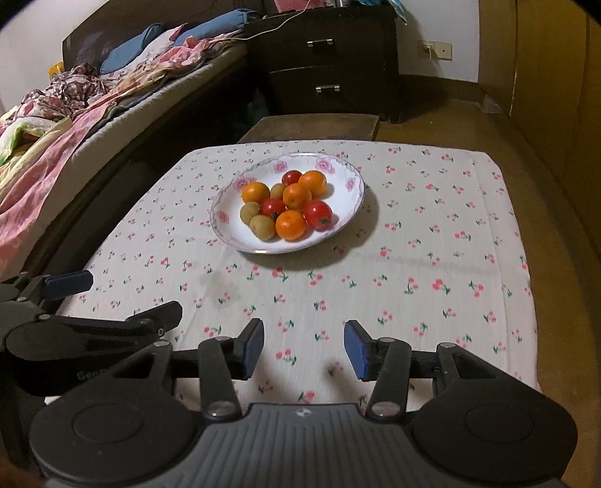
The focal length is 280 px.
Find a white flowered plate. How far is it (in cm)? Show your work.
Position in the image: (345, 192)
Edge pixels: (211, 223), (363, 183)
Size in pixels = √((363 - 211)² + (223 - 183)²) = 157 px
True size ≈ 18.5 cm
Depth = focal length × true size / size in pixels = 280 × 18.5 / 157 = 33.0 cm
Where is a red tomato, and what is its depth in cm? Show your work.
Position in the image: (318, 214)
Edge pixels: (309, 225), (328, 205)
Size in pixels = √((328 - 309)² + (225 - 205)²) = 28 px
True size ≈ 3.0 cm
Depth = focal length × true size / size in pixels = 280 × 3.0 / 28 = 30.0 cm
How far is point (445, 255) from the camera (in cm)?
26.6
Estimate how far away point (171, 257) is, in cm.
34.1
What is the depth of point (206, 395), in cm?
6.1
